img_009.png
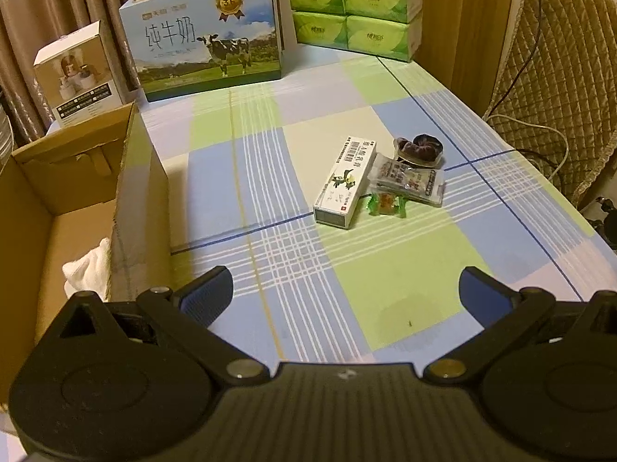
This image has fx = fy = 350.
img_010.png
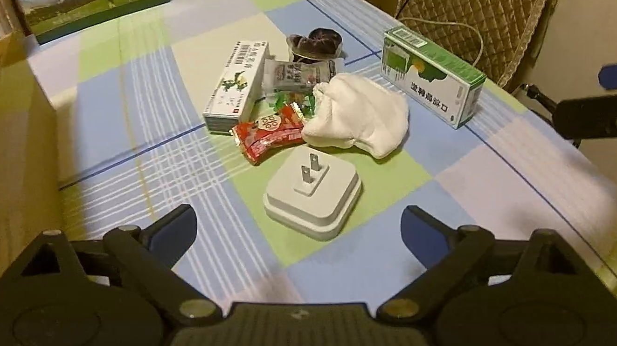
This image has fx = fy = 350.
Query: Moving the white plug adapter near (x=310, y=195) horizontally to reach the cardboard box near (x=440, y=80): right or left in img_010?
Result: right
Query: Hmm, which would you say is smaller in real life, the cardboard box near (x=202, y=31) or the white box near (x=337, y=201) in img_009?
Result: the white box
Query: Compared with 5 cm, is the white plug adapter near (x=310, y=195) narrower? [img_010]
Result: nope
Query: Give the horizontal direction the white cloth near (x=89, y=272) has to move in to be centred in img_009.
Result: right
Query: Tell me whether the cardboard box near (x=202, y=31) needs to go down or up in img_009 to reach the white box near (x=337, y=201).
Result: down
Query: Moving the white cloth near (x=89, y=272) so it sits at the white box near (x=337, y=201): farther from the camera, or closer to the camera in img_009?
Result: farther
